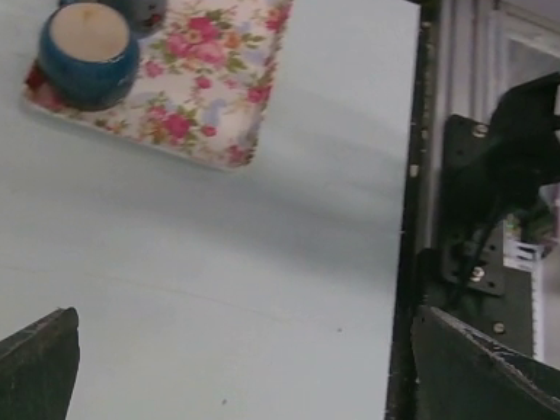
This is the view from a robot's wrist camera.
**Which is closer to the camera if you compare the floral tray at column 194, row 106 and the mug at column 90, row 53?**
the mug

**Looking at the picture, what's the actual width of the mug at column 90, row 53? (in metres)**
approx. 0.080 metres

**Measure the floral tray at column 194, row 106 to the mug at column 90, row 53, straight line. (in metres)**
approx. 0.114 metres

